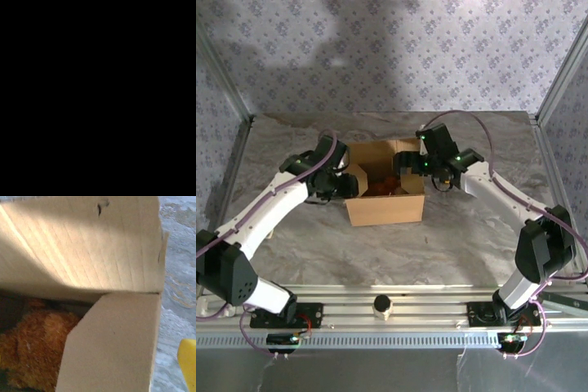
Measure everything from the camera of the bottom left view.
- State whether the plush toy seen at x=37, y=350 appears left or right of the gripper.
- Left
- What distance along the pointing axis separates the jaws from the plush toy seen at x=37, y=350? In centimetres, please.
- About 7.8 cm
